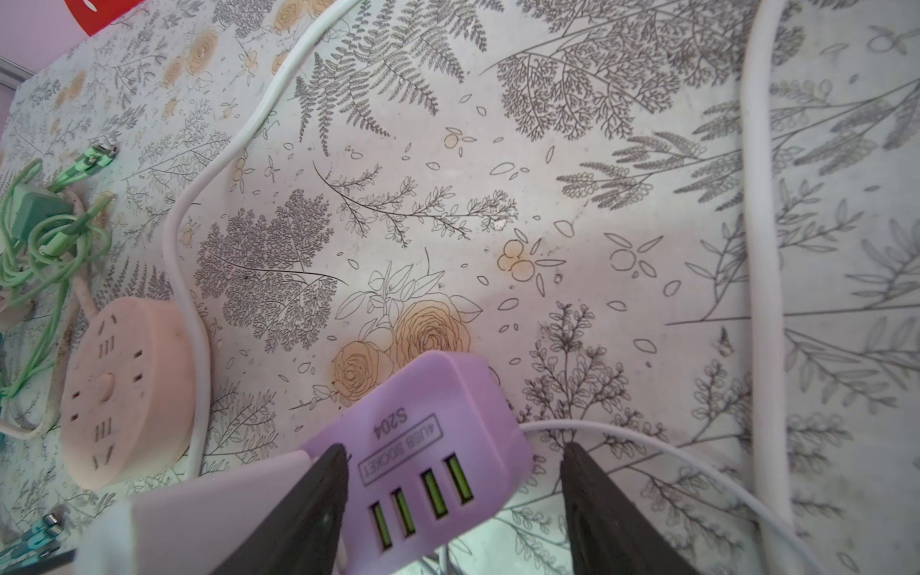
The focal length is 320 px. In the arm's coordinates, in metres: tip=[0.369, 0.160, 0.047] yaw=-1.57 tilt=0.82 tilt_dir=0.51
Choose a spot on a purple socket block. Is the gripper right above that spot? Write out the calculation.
Purple socket block: pixel (436, 414)
Where the gripper would land: (451, 463)
Gap right in the picture ≈ -0.004 m
Gap up in the picture ≈ 0.012 m
Picture right, in the arm's axes = (cos(yaw), sin(yaw)) = (cos(-1.57), sin(-1.57)) = (0.001, -1.000)
Picture up, in the arm's axes = (-sin(yaw), cos(yaw)) = (1.000, 0.001)
Move = gap right · picture right + gap up · picture up = -0.004 · (0.001, -1.000) + 0.012 · (1.000, 0.001) = (0.012, 0.004) m
Target = tip + move = (0.369, 0.160) + (0.012, 0.004) = (0.381, 0.164) m
Distance to move = √(0.012² + 0.004²) = 0.013 m
Lined up (within 0.02 m)? 0.013 < 0.02, so yes
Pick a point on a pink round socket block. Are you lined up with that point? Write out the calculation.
Pink round socket block: pixel (129, 386)
Where the gripper would land: (451, 463)
Gap right in the picture ≈ -0.196 m
Gap up in the picture ≈ 0.014 m
Picture right, in the arm's axes = (cos(yaw), sin(yaw)) = (cos(-1.57), sin(-1.57)) = (0.001, -1.000)
Picture up, in the arm's axes = (-sin(yaw), cos(yaw)) = (1.000, 0.001)
Move = gap right · picture right + gap up · picture up = -0.196 · (0.001, -1.000) + 0.014 · (1.000, 0.001) = (0.014, 0.196) m
Target = tip + move = (0.369, 0.160) + (0.014, 0.196) = (0.383, 0.356) m
Distance to move = √(0.014² + 0.196²) = 0.196 m
Lined up (within 0.02 m)? 0.196 ≥ 0.02, so no
